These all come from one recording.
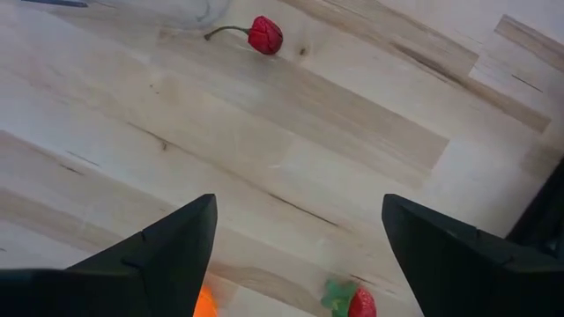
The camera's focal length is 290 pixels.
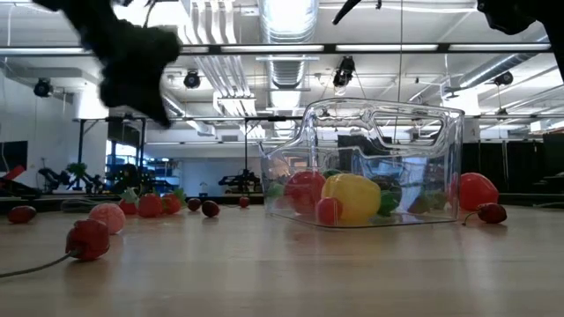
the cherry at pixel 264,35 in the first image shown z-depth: 0.179 metres
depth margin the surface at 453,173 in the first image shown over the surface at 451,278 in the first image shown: 0.139 metres
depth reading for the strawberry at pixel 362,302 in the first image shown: 0.211 metres
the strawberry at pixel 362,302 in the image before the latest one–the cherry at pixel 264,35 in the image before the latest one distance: 0.199 metres
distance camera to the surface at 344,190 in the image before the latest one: 0.217 metres
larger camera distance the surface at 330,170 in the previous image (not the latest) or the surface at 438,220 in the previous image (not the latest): The surface at 330,170 in the previous image (not the latest)
